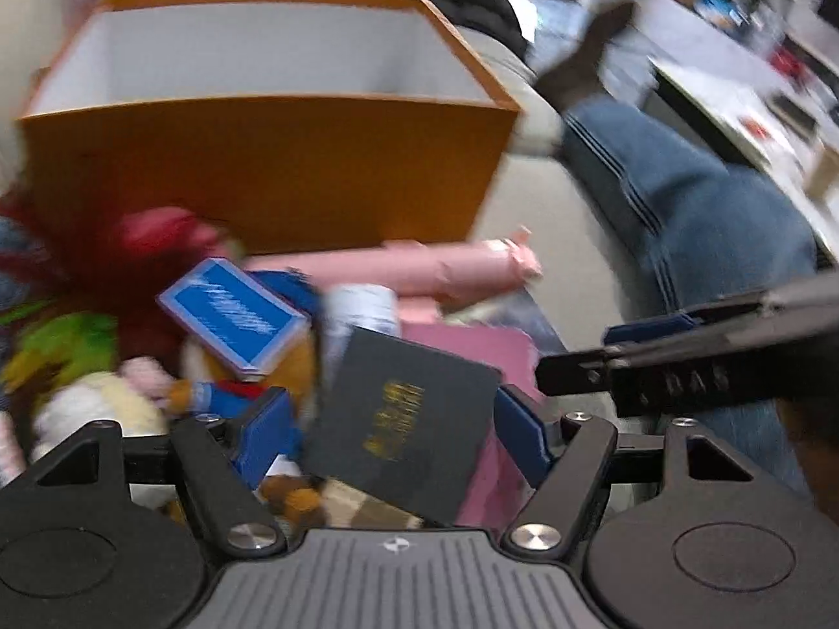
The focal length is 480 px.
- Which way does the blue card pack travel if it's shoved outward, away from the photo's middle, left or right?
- left
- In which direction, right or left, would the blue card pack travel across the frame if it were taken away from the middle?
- left
